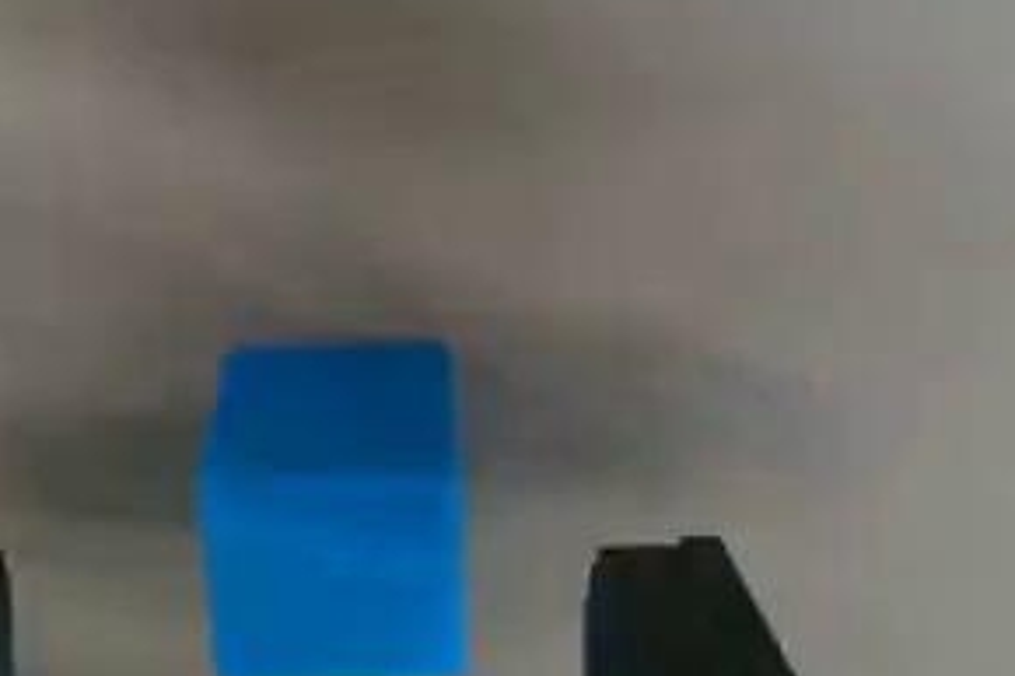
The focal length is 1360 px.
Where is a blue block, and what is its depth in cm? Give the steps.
Pixel: (341, 513)
Edges: (197, 520), (467, 510)
Apparent size = √((467 − 197)² + (520 − 510)²) = 270 px
Real size ≈ 3.5 cm
Distance = focal length × real size / apparent size = 1360 × 3.5 / 270 = 17.6 cm
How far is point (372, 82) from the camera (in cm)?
19.2
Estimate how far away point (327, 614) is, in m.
0.180
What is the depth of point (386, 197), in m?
0.198
